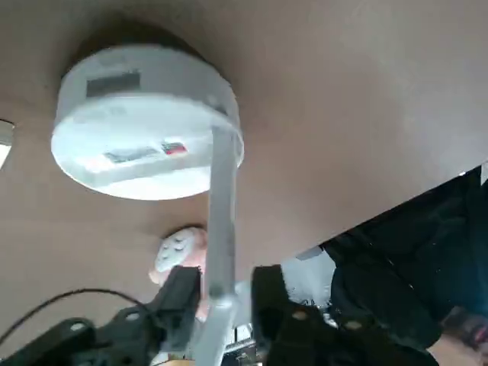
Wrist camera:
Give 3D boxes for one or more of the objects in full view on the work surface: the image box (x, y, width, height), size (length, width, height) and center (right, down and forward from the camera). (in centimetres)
1. white round container: [51, 45, 192, 155], [10.6, 9.5, 5.3], [-6.3, -3.5, 18.8] cm

